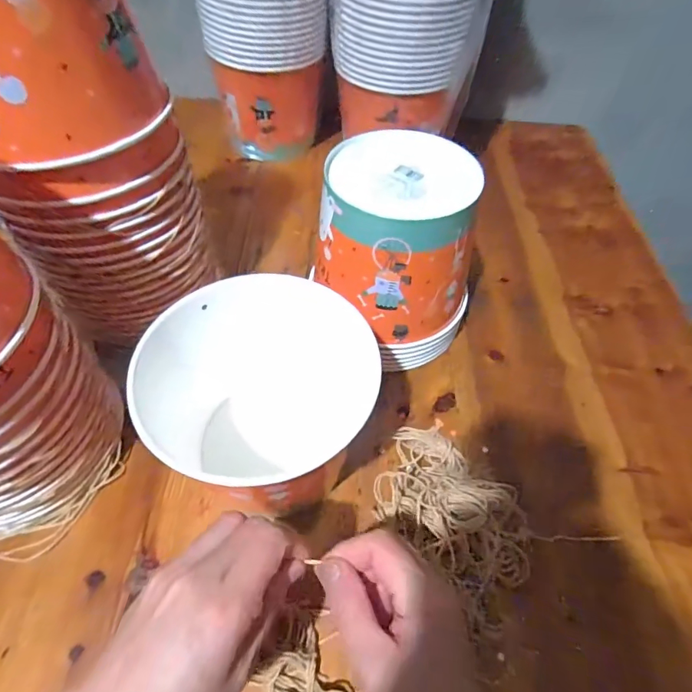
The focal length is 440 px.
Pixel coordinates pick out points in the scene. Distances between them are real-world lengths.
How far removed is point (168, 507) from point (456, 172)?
14.67 inches

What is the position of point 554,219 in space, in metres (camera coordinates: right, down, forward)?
(0.294, -0.179, 0.625)

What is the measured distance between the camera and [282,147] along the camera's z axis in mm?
674

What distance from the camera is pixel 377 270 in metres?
0.364

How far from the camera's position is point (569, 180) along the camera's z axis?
69.8 centimetres

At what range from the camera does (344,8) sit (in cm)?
51.5

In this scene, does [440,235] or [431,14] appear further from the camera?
[431,14]

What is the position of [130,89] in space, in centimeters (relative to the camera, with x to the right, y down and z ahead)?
(-15.4, -18.3, 31.5)

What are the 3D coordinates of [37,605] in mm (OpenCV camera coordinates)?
(-227, 192, 327)

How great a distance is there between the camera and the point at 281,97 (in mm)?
635

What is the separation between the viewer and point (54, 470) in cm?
33.5

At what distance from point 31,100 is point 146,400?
0.205 metres

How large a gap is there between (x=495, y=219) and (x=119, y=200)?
1.533 feet

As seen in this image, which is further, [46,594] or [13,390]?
[46,594]

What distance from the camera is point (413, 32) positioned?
513 mm

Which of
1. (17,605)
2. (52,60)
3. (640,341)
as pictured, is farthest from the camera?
(640,341)

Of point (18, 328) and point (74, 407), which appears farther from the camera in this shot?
point (74, 407)

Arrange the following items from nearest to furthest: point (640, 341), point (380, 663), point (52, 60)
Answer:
point (380, 663) → point (52, 60) → point (640, 341)

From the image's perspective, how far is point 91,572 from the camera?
1.117 ft

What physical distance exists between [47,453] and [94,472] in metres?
0.056

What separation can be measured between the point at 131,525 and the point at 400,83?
0.564 m

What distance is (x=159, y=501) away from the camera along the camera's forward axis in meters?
0.374

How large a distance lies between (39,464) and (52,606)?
10.6 centimetres
